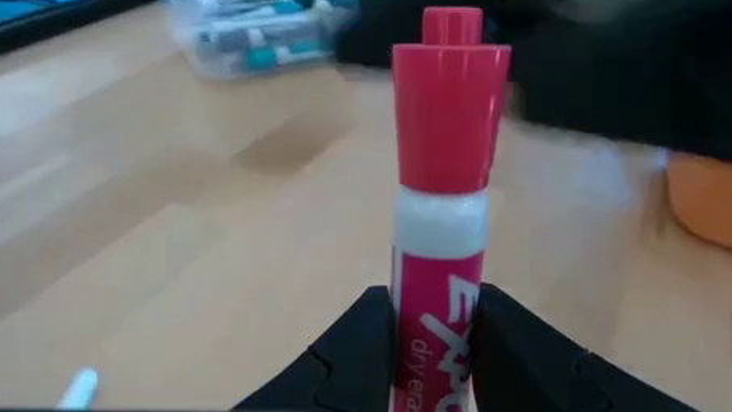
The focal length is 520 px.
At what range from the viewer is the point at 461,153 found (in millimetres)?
85

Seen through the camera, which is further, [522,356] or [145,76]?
[145,76]

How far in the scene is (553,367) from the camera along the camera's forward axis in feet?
0.227

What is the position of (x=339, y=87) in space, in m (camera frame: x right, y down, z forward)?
(-0.025, -0.109, 0.484)

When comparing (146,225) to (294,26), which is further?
(294,26)

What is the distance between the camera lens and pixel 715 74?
110 millimetres

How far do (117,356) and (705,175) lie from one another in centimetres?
39.1

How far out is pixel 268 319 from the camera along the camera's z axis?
283 mm

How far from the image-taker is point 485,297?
0.096 meters

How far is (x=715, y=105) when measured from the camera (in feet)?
0.371

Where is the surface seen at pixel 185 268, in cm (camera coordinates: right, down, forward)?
(-10.5, 3.7, 30.2)

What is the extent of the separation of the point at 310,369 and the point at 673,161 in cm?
44.0

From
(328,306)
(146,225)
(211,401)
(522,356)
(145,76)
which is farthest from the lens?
(145,76)

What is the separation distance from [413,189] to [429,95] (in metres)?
0.016

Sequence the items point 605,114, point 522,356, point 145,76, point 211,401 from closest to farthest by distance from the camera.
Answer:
point 522,356 < point 605,114 < point 211,401 < point 145,76

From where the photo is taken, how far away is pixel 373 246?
0.336 meters

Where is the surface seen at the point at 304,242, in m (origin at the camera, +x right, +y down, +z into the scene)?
(-0.039, 0.024, 0.330)

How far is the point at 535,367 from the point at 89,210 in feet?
1.063

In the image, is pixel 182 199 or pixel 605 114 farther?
pixel 182 199

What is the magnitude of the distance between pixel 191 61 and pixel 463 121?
1.442ft

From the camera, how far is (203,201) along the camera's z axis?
1.139 ft

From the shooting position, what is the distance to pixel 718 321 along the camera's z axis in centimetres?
32.8

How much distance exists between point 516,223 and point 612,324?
94 mm
